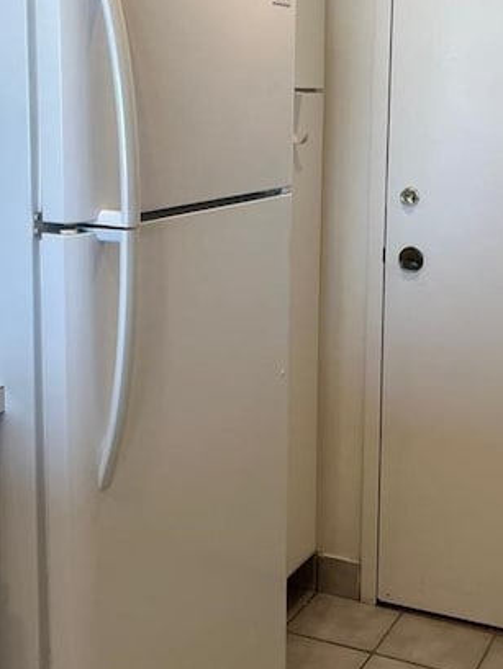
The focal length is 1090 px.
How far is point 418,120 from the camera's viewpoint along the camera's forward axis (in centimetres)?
283

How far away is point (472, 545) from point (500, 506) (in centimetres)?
14

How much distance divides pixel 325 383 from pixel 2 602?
138cm

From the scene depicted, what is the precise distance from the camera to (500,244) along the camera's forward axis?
2.78 metres

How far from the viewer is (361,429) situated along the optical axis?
10.0 feet

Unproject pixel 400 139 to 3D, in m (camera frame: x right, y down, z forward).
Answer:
(0.40, -0.52, 2.86)

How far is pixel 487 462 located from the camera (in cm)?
292

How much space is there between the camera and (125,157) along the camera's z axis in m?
1.72

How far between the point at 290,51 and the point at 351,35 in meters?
0.66

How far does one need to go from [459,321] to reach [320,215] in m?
0.47

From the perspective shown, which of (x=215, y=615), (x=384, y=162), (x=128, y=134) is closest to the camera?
(x=128, y=134)

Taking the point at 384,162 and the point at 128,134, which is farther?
the point at 384,162

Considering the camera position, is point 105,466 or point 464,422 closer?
point 105,466

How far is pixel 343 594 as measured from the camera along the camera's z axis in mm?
3188

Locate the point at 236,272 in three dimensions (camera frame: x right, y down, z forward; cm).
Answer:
(-3, -12, 216)

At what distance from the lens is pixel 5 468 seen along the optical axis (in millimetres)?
1846

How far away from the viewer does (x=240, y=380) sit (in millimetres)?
2226

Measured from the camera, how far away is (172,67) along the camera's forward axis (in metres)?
1.87

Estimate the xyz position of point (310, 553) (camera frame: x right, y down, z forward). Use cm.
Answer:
(17, 62, 316)

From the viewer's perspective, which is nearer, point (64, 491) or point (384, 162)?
point (64, 491)

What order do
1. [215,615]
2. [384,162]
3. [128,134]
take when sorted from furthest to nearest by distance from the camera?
[384,162] → [215,615] → [128,134]

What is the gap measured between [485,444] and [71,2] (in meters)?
1.74

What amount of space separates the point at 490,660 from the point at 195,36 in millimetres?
1812
